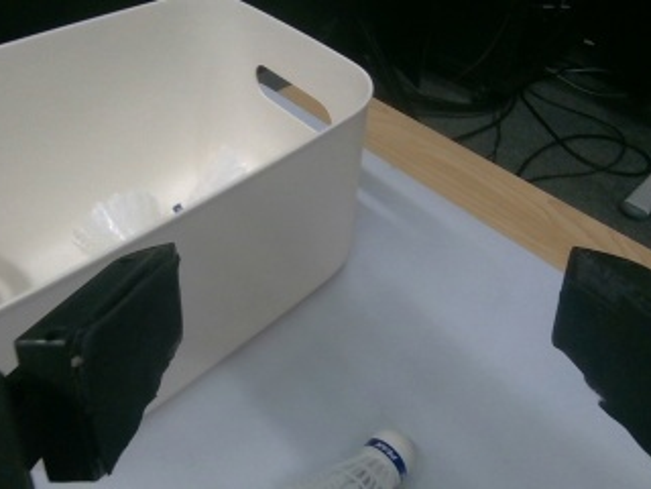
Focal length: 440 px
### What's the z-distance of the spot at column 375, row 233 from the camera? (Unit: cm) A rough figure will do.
Approximately 36 cm.

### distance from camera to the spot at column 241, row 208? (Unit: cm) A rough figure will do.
That's 19 cm.

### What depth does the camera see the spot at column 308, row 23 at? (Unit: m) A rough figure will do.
The camera is 1.47 m from the spot at column 308, row 23.

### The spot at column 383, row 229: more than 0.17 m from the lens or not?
yes

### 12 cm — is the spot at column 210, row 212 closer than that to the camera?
no

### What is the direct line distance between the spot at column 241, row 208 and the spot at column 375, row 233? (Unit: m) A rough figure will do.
Looks like 0.18 m.

